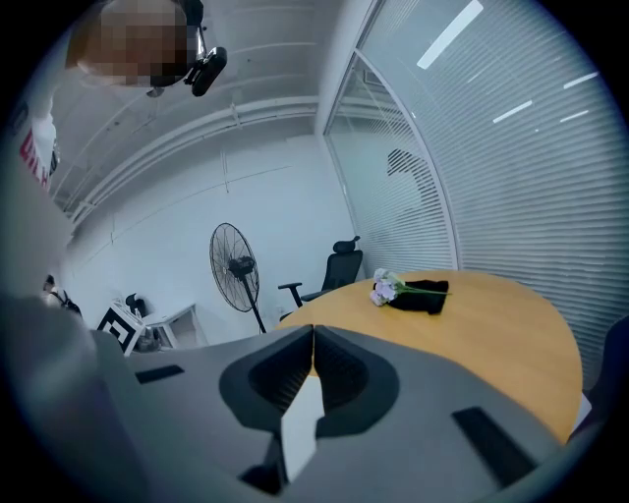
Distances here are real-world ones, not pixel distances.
The vector from the spot at pixel column 293, row 315 to the spot at pixel column 375, row 307 has a length of 0.39 metres.
Comparing the spot at pixel column 293, row 315 and the spot at pixel column 295, row 188, the more distant object is the spot at pixel column 295, row 188.
The spot at pixel column 280, row 174 sits 1.77 metres from the camera.
The distance from the camera to the spot at pixel column 429, row 140 is 0.55 metres.
distance from the spot at pixel column 280, row 174 to the spot at pixel column 284, row 138 is roughly 0.62 metres
The range from the camera to the spot at pixel column 375, row 307 is 0.56 metres.
The spot at pixel column 284, row 138 is at a depth of 1.79 metres.
